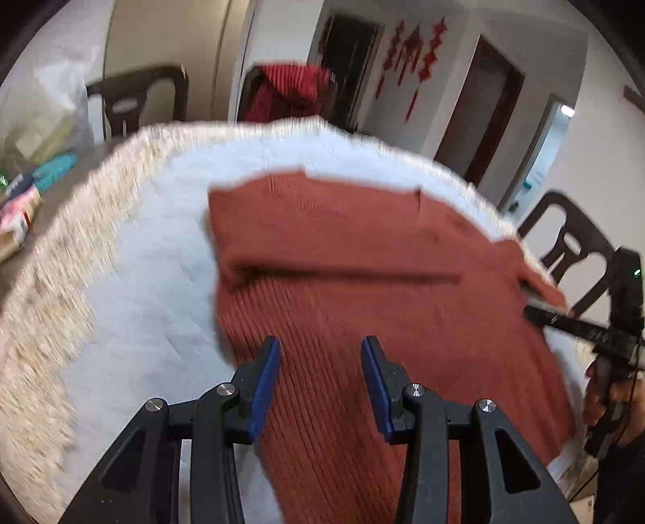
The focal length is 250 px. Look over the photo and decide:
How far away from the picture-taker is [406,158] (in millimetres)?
538

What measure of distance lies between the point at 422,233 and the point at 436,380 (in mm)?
181

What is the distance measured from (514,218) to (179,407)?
4135 millimetres

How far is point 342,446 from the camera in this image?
0.104m

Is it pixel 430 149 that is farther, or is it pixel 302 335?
pixel 430 149

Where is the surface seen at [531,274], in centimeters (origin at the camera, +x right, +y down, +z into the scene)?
(32.8, -0.3, 27.8)

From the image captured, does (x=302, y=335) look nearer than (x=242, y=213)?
Yes

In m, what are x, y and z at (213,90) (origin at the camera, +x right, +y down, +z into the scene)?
(-0.427, -0.752, 0.725)

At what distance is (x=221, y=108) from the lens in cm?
80.3

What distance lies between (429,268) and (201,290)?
0.200 m

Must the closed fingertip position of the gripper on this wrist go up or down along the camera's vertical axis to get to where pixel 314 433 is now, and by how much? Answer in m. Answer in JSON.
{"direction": "down", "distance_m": 0.044}

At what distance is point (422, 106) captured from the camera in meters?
1.932

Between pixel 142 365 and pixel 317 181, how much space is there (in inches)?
10.83

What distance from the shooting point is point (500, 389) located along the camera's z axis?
0.457 ft

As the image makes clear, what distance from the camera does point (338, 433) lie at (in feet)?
0.358

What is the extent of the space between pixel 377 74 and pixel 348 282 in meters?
3.702

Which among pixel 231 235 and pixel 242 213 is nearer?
pixel 231 235

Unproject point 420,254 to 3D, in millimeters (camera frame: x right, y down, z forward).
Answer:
(102, -22, 235)

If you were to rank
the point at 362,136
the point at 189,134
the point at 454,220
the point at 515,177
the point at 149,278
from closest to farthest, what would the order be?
1. the point at 149,278
2. the point at 454,220
3. the point at 189,134
4. the point at 515,177
5. the point at 362,136

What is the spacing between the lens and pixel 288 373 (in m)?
0.126

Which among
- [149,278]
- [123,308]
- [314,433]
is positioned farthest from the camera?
[149,278]

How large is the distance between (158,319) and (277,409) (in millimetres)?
95

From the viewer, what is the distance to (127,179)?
0.238 m

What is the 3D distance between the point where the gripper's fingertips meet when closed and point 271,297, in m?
0.043

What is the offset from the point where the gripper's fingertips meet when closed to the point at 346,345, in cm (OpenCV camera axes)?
(1.7, 0.6, 1.2)

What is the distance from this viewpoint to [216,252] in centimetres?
18.7

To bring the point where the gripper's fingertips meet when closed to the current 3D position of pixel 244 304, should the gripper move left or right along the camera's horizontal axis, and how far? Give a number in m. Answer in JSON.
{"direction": "left", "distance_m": 0.045}
